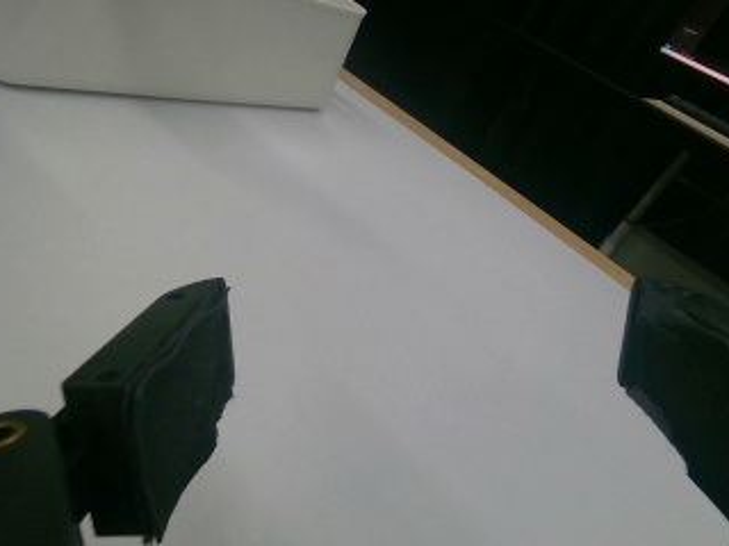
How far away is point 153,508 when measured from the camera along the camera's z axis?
67mm

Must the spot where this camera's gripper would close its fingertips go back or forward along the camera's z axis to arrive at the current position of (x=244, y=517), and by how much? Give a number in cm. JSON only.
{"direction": "forward", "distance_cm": 4.9}

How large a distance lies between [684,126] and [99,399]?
1214 mm

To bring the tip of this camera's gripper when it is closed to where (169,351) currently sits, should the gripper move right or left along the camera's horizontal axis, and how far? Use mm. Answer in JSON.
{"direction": "left", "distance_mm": 41}

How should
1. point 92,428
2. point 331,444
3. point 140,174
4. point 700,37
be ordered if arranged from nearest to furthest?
1. point 92,428
2. point 331,444
3. point 140,174
4. point 700,37

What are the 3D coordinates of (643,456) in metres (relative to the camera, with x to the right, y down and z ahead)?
(0.148, 0.097, 0.256)

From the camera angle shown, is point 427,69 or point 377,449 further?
point 427,69

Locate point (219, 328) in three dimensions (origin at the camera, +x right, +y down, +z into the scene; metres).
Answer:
(-0.026, 0.010, 0.089)

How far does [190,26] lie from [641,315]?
347 mm

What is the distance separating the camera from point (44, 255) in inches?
8.48

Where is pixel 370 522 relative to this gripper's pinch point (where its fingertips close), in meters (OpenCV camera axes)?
(-0.011, 0.082, 0.063)

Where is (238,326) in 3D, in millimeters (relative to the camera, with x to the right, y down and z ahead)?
(-56, 24, 224)

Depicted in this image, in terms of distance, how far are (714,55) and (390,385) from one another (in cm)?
164.5

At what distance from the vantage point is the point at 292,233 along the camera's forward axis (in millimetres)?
296

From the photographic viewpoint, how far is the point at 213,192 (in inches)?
11.78

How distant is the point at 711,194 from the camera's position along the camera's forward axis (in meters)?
1.57

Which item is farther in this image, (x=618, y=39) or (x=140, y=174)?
(x=618, y=39)

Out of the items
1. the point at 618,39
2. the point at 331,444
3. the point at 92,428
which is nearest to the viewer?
the point at 92,428

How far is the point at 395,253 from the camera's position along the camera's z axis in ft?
1.05

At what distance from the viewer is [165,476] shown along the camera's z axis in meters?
0.07

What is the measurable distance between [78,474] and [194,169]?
0.897ft

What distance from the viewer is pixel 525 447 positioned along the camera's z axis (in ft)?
0.75

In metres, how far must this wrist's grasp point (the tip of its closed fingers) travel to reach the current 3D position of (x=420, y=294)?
0.19

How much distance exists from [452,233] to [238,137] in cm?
17.4

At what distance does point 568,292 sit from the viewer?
372mm

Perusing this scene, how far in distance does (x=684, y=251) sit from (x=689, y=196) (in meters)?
0.20

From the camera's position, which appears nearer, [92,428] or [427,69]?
[92,428]
